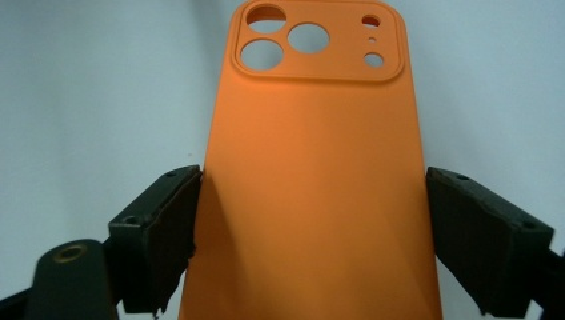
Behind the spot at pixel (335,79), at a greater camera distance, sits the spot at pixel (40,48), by 9 centimetres.
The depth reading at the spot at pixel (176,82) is 18 centimetres.
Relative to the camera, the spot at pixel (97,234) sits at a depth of 15 centimetres.
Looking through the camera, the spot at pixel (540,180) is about 16 centimetres away.
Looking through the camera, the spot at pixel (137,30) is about 19 centimetres away.
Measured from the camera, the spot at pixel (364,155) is 9 centimetres away.
